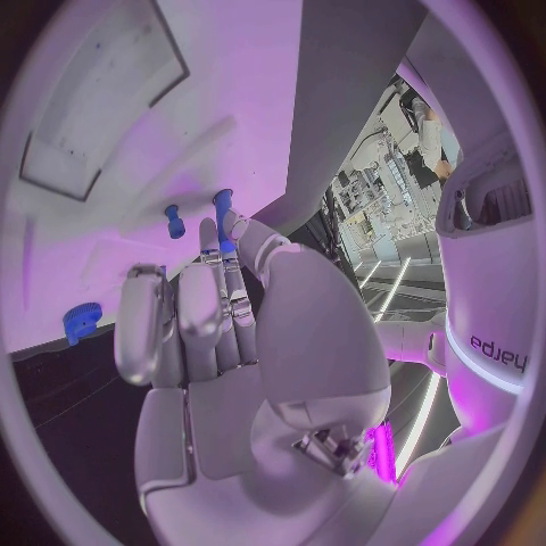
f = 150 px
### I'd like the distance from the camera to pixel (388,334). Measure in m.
~0.346 m

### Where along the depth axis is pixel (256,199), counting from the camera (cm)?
~20.5 cm

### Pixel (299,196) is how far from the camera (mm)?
~305 mm

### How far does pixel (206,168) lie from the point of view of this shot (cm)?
~10.3 cm

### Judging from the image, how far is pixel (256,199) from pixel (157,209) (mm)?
~134 mm

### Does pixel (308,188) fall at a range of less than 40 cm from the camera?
Yes

